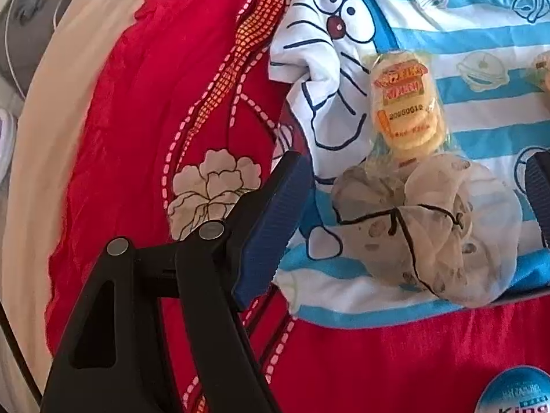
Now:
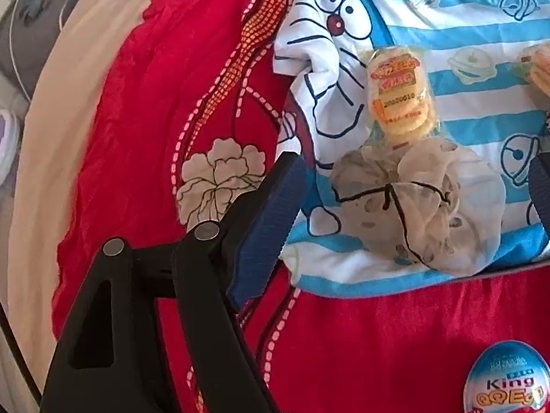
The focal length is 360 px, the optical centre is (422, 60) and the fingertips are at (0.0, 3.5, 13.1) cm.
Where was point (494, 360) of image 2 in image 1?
[506, 387]
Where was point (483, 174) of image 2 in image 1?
[497, 193]
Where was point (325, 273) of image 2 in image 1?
[326, 303]
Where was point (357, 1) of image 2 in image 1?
[359, 1]
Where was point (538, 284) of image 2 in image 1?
out of view
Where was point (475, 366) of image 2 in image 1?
[485, 392]
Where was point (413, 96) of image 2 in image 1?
[421, 108]
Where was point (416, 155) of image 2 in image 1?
[424, 173]
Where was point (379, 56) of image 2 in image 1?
[383, 61]
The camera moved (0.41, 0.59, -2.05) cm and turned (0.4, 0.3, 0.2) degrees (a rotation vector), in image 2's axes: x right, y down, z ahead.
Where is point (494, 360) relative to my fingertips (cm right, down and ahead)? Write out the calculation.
Same point in image 1: (506, 387)
Lens distortion: too large to triangulate
Estimated depth ≈ 14.5 cm
Right of the camera ≈ 4.0 cm
Down from the camera ≈ 16.7 cm
Offset = (right, down, depth) - fingertips = (4.0, 16.7, 14.5) - (0.0, 3.5, 13.1) = (4.0, 13.2, 1.4) cm
Is that point where the fingertips would close? no
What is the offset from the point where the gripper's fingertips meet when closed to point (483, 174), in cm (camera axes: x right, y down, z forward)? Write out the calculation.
Same point in image 1: (497, 193)
Lens distortion: too large to triangulate
Estimated depth ≈ 19.4 cm
Right of the camera ≈ 3.5 cm
Down from the camera ≈ 6.5 cm
Offset = (right, down, depth) - fingertips = (3.5, 6.5, 19.4) - (0.0, 3.5, 13.1) = (3.5, 3.0, 6.3) cm
Is that point where the fingertips would close? no
